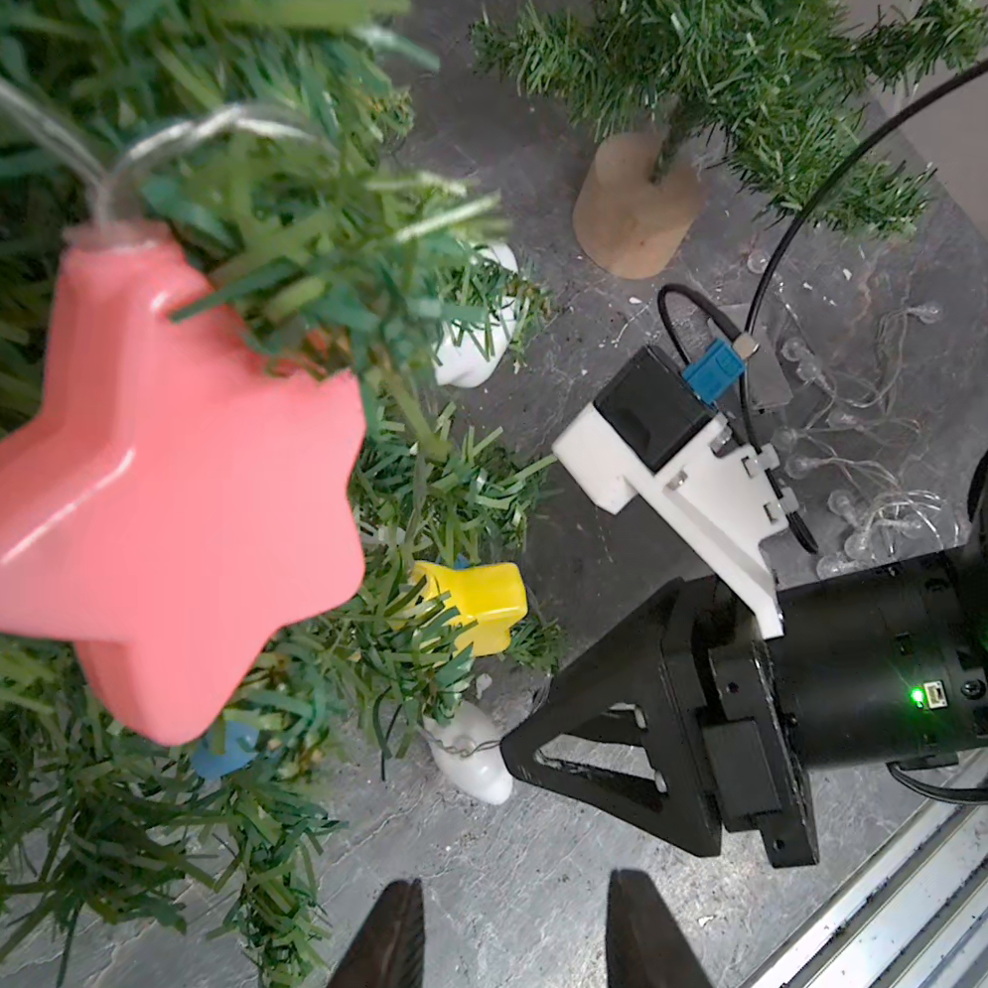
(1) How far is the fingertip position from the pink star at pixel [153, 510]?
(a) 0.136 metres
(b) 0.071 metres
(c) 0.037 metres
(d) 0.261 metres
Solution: b
